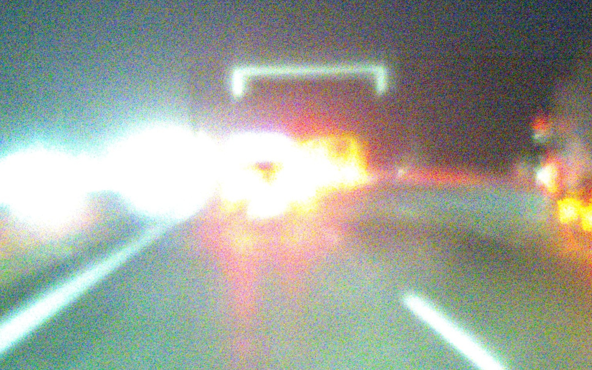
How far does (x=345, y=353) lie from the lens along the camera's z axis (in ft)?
35.4

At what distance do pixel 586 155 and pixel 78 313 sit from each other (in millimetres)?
16949

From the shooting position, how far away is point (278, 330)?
40.1 feet

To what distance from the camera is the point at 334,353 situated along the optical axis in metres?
10.9

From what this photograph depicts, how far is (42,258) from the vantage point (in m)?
19.2

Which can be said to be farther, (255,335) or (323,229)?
(323,229)

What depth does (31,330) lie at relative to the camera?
12.2m

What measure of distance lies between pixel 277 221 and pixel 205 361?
2048 centimetres

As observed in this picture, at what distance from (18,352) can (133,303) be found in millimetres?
3255

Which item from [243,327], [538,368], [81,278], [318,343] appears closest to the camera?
[538,368]

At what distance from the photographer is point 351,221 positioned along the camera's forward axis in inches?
1219

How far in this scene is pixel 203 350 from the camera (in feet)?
36.4

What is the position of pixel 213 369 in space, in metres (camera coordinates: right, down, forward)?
(-0.60, 1.34, 10.04)

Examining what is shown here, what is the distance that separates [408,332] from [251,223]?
18802 mm

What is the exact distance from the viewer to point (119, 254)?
22.5 metres

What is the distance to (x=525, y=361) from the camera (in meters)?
10.1

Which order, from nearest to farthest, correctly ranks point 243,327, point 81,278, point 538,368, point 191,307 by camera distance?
point 538,368 < point 243,327 < point 191,307 < point 81,278

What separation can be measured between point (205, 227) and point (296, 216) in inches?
79.6

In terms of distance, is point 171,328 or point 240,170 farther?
point 240,170

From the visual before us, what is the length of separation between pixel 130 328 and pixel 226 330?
0.86 m

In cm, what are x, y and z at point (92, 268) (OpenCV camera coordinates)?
(-277, 113, 1872)

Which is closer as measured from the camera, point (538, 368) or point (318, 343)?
point (538, 368)

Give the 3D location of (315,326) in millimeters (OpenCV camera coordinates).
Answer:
(173, 1267, 12394)
